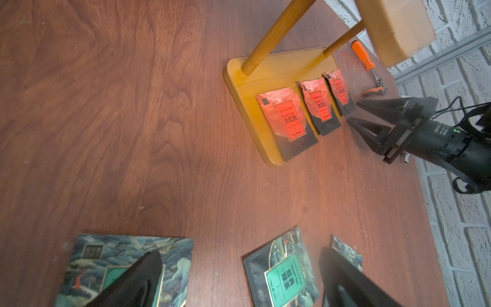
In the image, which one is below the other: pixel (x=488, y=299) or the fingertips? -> Pixel (x=488, y=299).
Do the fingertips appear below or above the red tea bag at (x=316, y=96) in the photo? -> Below.
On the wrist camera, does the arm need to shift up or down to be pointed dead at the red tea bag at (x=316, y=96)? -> Up.
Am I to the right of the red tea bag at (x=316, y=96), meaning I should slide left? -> No.
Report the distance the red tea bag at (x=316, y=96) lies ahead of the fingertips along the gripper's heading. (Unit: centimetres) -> About 24.4 centimetres.
